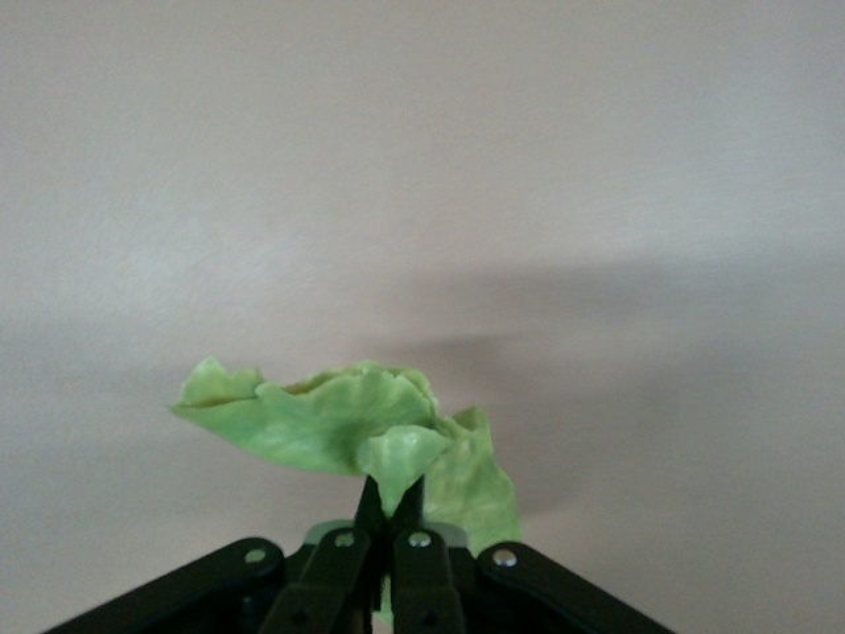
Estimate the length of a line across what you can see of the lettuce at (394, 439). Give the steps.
Actual size ≈ 8.9 cm
Opposite edges: (241, 370), (514, 494)
Size in pixels = sqrt((514 - 241)^2 + (494 - 370)^2) = 300 px
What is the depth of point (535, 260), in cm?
24.4
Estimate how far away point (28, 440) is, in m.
0.238
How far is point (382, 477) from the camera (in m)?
0.132
